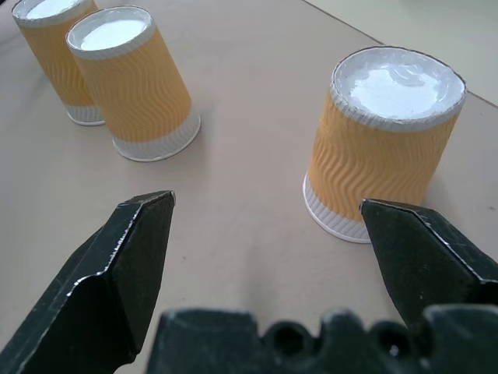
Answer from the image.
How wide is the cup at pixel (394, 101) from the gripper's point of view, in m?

0.058 meters

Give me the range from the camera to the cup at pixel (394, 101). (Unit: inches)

5.1 inches

